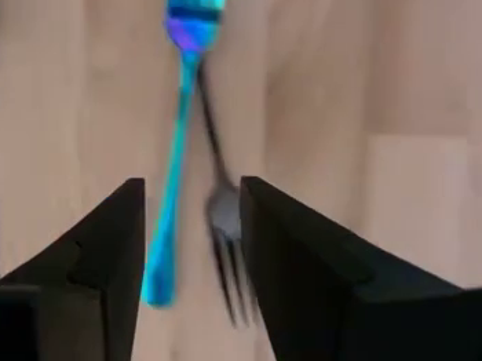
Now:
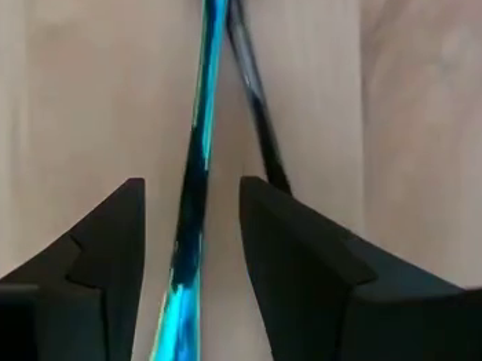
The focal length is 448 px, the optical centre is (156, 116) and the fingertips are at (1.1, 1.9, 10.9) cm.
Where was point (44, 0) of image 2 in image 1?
[97, 54]
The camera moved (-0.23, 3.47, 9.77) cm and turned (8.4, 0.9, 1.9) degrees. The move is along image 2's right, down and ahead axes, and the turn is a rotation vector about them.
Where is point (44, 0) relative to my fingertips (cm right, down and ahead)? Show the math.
Same point in image 1: (97, 54)
Lens distortion: small
Corrected for the turn = (97, 54) rotated by (-8.4, -0.9, -1.9) degrees = (89, 122)
Disparity in y = 122 - 0 = 122 px
Pixels from centre = 122 - 116 = 6 px
Depth = (focal length · move down - pixels from centre · move ahead) / disparity = (448 · 3.47 - 6 · 9.77) / 122 = (1554.56 - 58.62) / 122 = 1495.94 / 122 = 12.3 cm
Right of the camera = (x - centre x) · depth / focal length = (44 - 156) · 12.3 / 448 = -3.1 cm
Down from the camera = (y - centre y) · depth / focal length = (0 - 116) · 12.3 / 448 = -3.2 cm
From the fingertips = (right, down, depth) - fingertips = (-3.1, -3.2, 12.3) - (1.1, 1.9, 10.9) = (-4.2, -5.1, 1.4) cm
Would closing now pinch that exact spot? no
